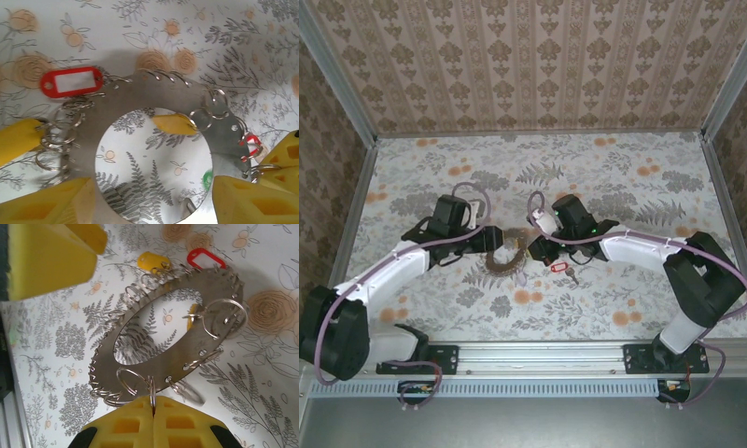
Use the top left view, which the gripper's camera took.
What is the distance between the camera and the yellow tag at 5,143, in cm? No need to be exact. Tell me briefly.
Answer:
The distance from the camera to the yellow tag at 5,143 is 14 centimetres.
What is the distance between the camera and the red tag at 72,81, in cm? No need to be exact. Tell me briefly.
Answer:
The distance from the camera to the red tag at 72,81 is 17 centimetres.
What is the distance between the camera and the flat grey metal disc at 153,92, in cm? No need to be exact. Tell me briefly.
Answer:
The distance from the camera to the flat grey metal disc at 153,92 is 16 centimetres.
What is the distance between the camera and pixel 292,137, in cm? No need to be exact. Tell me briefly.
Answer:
The distance from the camera to pixel 292,137 is 14 centimetres.
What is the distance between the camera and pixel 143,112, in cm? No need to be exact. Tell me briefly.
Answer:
The distance from the camera to pixel 143,112 is 20 centimetres.
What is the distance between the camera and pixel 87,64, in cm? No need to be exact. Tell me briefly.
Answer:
The distance from the camera to pixel 87,64 is 18 centimetres.
